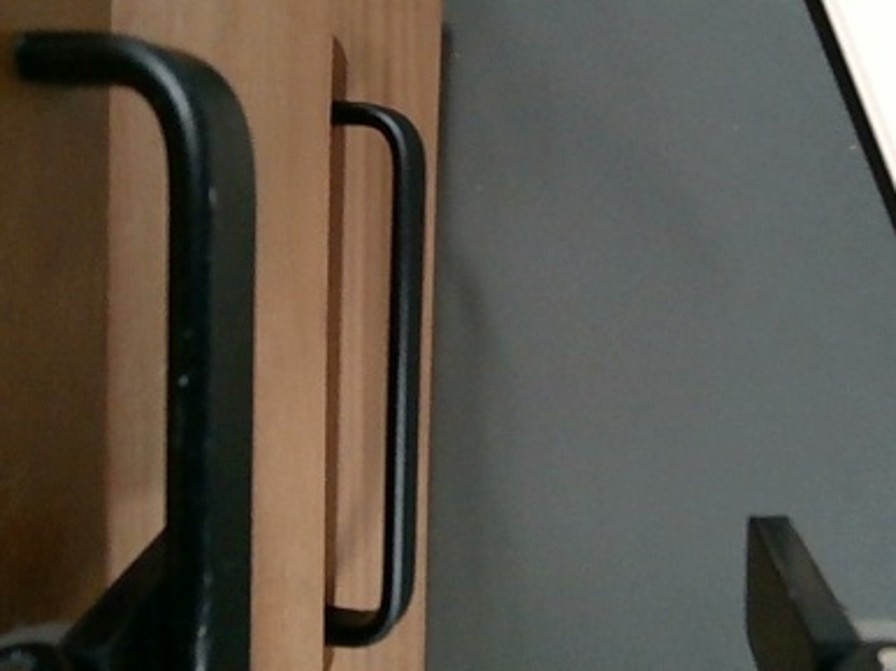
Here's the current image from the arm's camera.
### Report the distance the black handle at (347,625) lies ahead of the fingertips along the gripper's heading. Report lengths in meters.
About 0.114 meters along the axis.

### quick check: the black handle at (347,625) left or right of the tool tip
Left, I think.

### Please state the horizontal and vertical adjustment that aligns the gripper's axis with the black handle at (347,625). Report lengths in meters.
You'd move 0.048 meters to the left and 0.087 meters down.

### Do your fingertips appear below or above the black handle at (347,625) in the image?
The fingertips appear above the black handle at (347,625) in the image.

